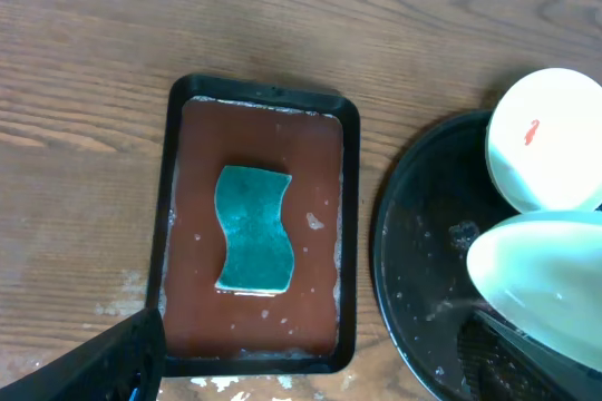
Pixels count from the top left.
1. Measure the sideways offset of the teal sponge near (259, 266) from the jaws. A rough figure will do. Answer in a sentence.
Compared with the fingertips, the teal sponge near (259, 266) sits off to the side by 5 cm left.
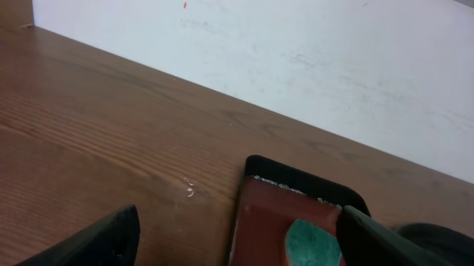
2. Measure the sideways offset of the teal sponge near (313, 250) from the jaws. A rough figure will do. Answer in a sentence.
Compared with the fingertips, the teal sponge near (313, 250) sits off to the side by 8 cm right.
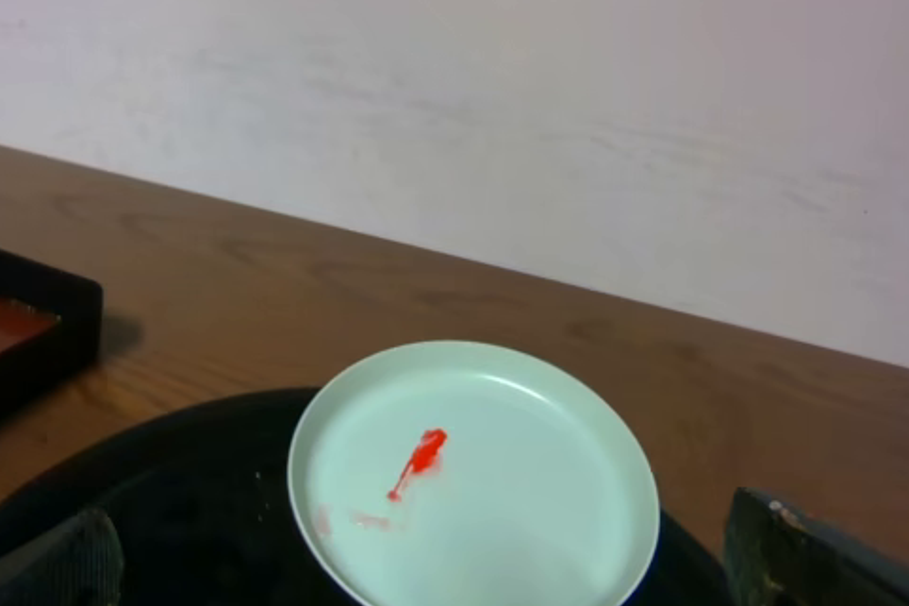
3. Measure the sideways offset of the white plate near (498, 561) from the jaws. A rough figure will do. Answer in a sentence.
Compared with the fingertips, the white plate near (498, 561) sits off to the side by 4 cm right.
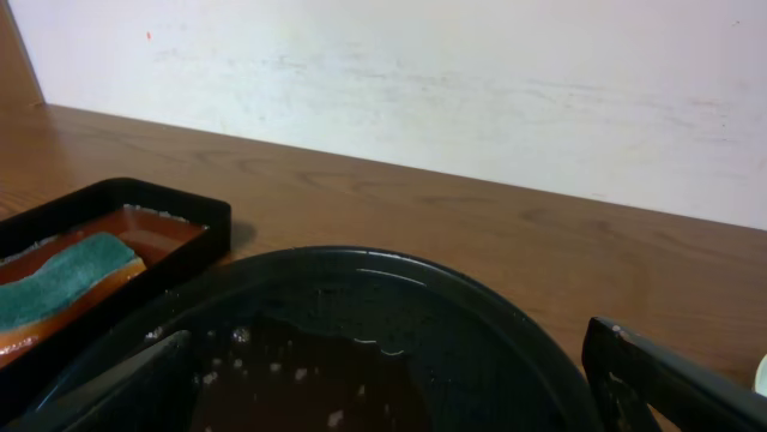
4. Measure the sideways offset of the teal sponge near (38, 295) from the jaws. A rough figure will do. Answer in a sentence.
Compared with the fingertips, the teal sponge near (38, 295) sits off to the side by 27 cm left.
